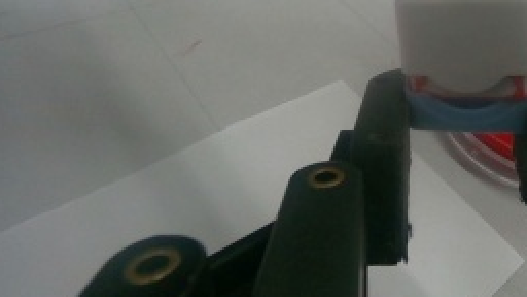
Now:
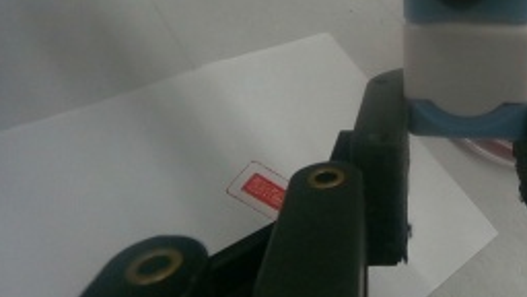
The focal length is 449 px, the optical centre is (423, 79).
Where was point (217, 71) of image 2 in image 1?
[239, 130]
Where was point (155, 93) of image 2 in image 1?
[185, 158]
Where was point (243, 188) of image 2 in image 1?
hidden
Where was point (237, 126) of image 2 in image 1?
[262, 181]
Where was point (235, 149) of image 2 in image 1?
[261, 203]
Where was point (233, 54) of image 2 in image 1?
[254, 112]
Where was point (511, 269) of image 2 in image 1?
out of view
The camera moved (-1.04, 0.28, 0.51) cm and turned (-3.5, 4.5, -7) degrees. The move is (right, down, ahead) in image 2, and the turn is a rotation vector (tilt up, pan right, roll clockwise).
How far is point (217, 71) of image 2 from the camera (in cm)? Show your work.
Match in image 1: (239, 130)
Lens distortion: small
With the camera's turn undone = (239, 130) rotated by (3.5, -4.5, 7) degrees = (194, 78)
Parallax in x = 194 - 217 = -23 px
Pixels from centre = 194 - 423 = -229 px
Depth = (focal length * move right - pixels from centre * move ahead) / parallax = (449 * (-1.04) - (-229) * 0.51) / (-23) = (-466.96 - (-116.79)) / (-23) = -350.17 / (-23) = 15.2 cm
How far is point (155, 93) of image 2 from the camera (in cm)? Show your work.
Match in image 1: (185, 158)
Lens distortion: small
With the camera's turn undone = (185, 158) rotated by (3.5, -4.5, 7) degrees = (133, 100)
Parallax in x = 133 - 155 = -22 px
Pixels from centre = 133 - 423 = -290 px
Depth = (focal length * move right - pixels from centre * move ahead) / parallax = (449 * (-1.04) - (-290) * 0.51) / (-22) = (-466.96 - (-147.9)) / (-22) = -319.06 / (-22) = 14.5 cm
